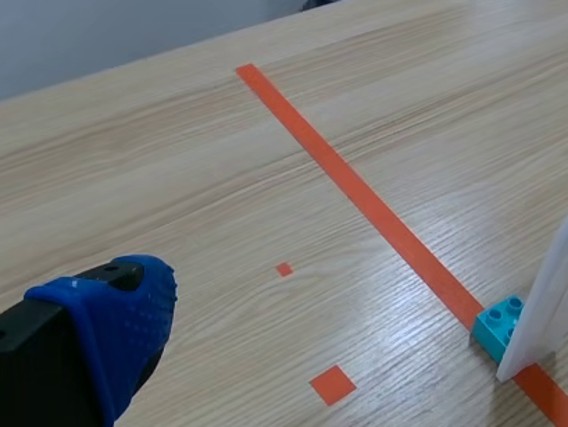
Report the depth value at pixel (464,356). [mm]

303 mm

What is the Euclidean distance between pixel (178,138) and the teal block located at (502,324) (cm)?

27.8 cm

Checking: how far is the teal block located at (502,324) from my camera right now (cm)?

29.7 cm

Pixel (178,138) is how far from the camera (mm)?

440 mm

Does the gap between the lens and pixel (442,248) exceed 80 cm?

no

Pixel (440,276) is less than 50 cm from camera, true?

yes

